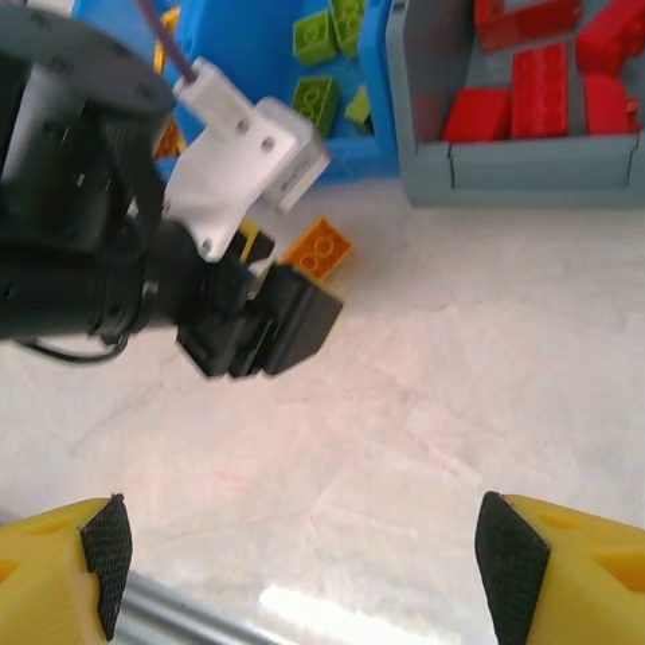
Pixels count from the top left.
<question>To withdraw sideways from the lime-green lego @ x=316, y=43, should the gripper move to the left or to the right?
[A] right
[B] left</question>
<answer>[B]</answer>
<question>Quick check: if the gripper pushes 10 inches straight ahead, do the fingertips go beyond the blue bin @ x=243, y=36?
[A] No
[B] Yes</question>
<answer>[A]</answer>
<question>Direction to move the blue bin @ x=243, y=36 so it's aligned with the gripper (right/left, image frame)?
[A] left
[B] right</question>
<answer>[B]</answer>
